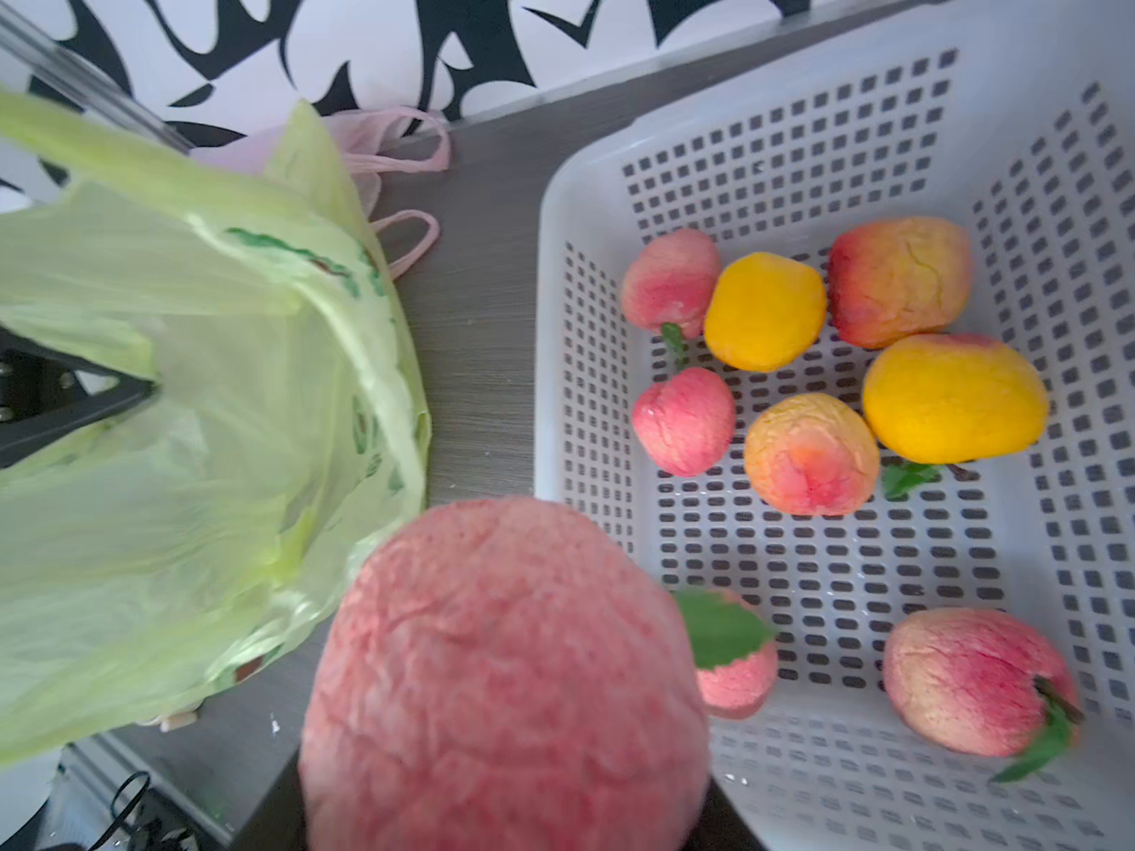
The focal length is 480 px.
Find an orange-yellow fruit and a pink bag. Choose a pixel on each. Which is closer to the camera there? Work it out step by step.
Orange-yellow fruit: pixel (954, 394), depth ~ 22.0 cm
Pink bag: pixel (358, 128), depth ~ 56.0 cm
Compare the depths: 22.0 < 56.0
Closer: orange-yellow fruit
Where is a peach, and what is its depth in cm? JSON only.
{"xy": [901, 267], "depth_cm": 24.0}
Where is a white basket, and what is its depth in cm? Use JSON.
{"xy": [1011, 116], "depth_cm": 23.5}
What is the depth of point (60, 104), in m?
0.588
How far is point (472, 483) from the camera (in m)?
0.416
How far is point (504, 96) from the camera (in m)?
0.503
